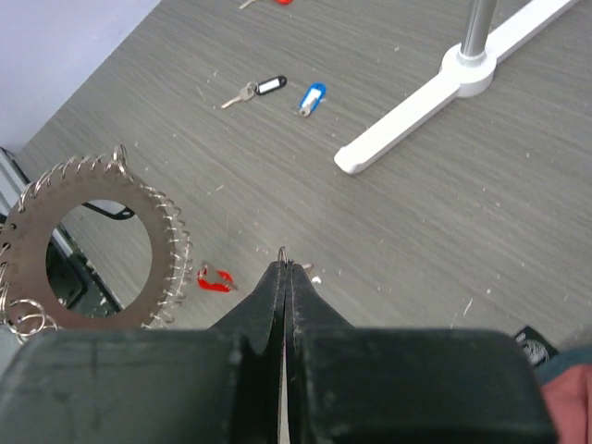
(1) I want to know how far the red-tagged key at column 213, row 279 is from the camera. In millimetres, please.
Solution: 438mm
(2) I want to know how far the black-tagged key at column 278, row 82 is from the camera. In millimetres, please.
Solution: 512mm
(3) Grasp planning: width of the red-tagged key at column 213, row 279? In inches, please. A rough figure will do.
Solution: 1in
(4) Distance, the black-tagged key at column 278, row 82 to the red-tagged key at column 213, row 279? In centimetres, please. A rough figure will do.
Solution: 29cm
